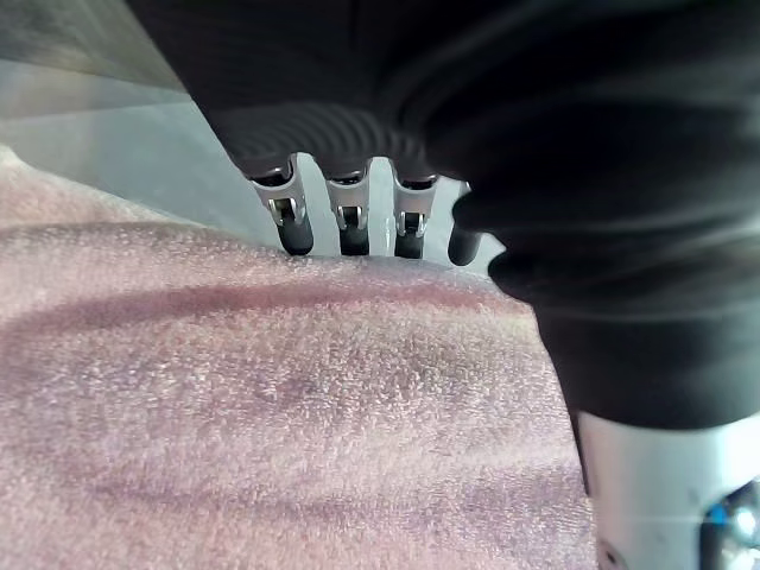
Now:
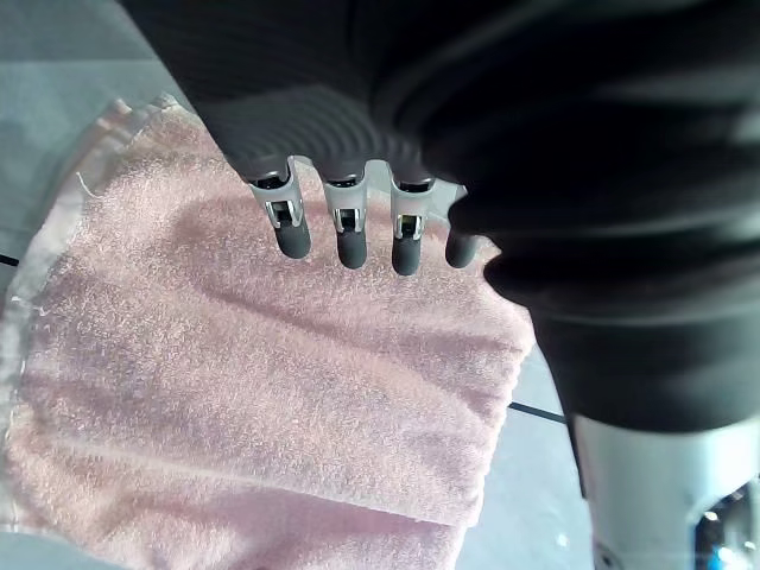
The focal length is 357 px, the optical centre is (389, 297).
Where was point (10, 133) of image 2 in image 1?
out of view
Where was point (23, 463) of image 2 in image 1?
out of view
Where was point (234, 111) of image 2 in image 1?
on the gripper
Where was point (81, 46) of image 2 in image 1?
out of view
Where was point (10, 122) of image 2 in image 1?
out of view
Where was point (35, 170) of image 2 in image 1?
out of view
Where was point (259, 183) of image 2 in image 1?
on the gripper
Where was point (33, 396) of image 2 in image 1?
out of view
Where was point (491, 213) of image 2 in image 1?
on the gripper
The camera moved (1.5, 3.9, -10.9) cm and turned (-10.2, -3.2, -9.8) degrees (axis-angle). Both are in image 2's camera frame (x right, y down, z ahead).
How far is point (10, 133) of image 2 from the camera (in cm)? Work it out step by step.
Match in image 1: out of view, so can't triangulate
Estimated depth ≈ 24.0 cm
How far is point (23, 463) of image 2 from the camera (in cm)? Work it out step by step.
Match in image 1: out of view, so can't triangulate
Estimated depth ≈ 19.8 cm
